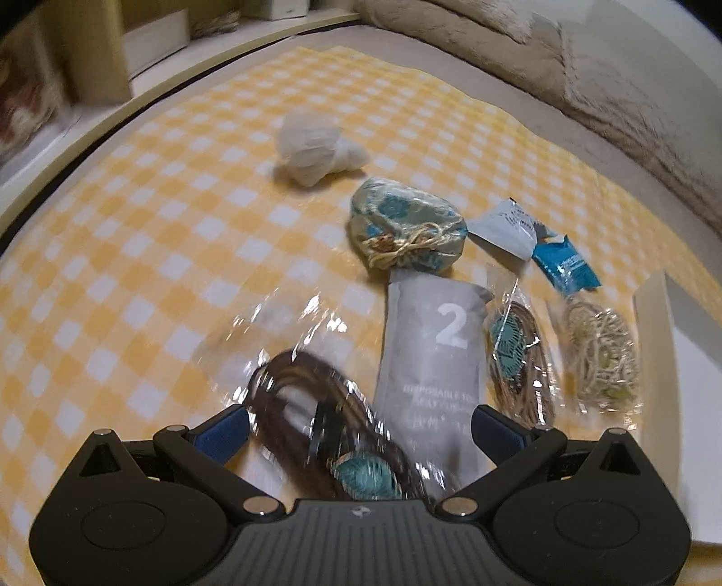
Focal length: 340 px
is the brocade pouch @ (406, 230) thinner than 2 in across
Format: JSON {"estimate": false}
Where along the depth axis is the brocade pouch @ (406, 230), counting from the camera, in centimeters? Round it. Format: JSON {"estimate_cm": 21}
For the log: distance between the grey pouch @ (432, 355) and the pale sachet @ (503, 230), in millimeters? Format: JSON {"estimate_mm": 155}
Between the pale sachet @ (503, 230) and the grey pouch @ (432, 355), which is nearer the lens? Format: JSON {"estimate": "grey pouch"}
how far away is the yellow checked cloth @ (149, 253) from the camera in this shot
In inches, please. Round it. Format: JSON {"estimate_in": 8}
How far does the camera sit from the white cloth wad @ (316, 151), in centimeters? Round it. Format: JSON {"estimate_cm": 23}
